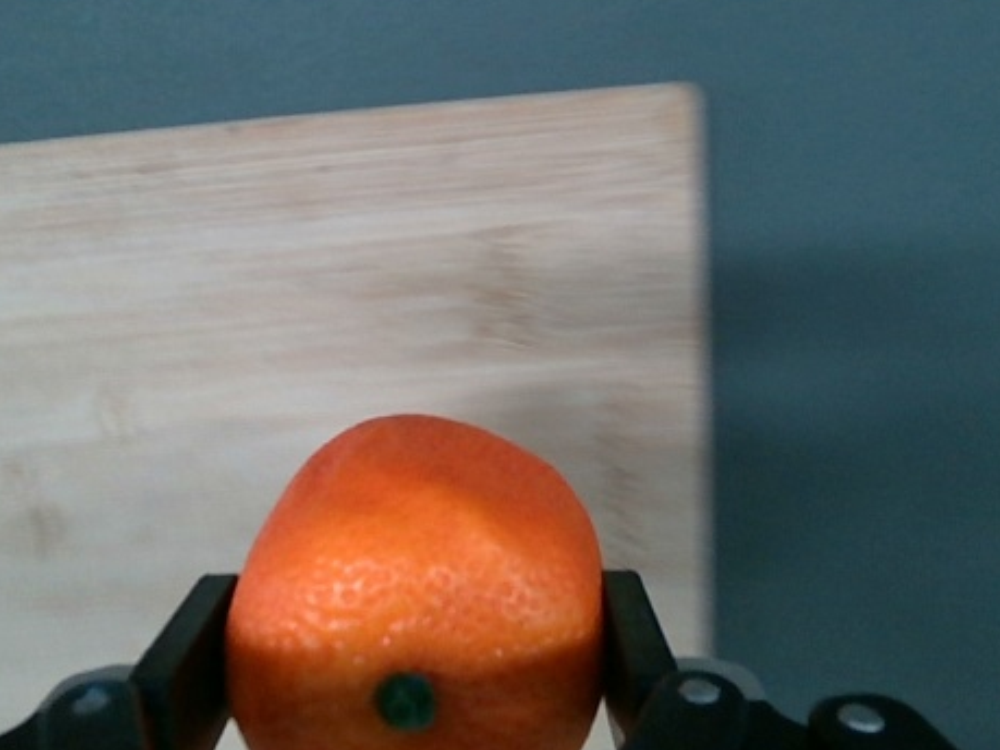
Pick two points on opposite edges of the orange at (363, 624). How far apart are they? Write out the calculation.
Physical span ≈ 6.0 cm
Endpoints: (227, 624), (600, 624)
Span in the image = 600 − 227 = 373 px
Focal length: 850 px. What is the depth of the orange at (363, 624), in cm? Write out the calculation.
Depth = focal length × physical span / span in the image = 850 × 6.0 / 373 = 13.7 cm
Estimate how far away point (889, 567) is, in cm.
28.5
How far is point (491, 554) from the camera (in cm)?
13.1
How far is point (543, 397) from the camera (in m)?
0.256
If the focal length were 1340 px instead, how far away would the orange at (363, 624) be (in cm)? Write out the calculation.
Depth = focal length × physical span / span in the image = 1340 × 6.0 / 373 = 21.6 cm
